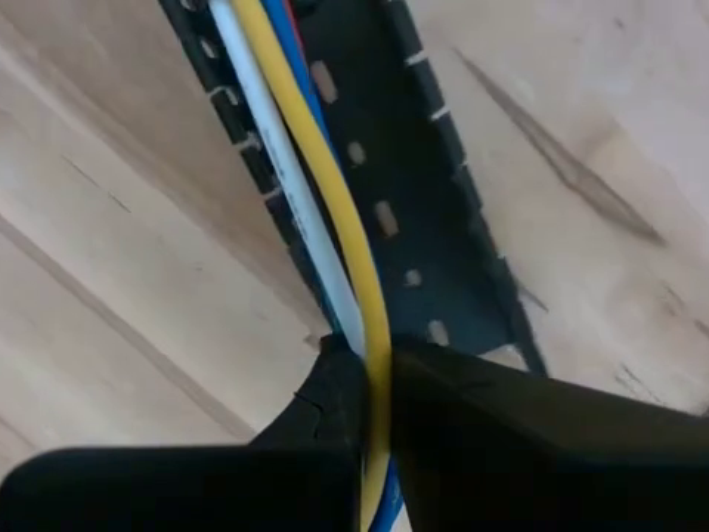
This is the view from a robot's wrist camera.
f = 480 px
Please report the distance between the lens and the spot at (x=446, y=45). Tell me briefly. Maybe 15.1 cm.
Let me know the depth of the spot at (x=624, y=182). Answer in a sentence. It's about 16.7 cm away.
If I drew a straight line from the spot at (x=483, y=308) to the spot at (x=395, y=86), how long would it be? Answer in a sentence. It's about 8.1 cm.
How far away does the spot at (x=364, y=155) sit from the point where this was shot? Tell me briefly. 15.5 cm from the camera.
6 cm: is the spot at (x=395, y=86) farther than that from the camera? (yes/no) yes
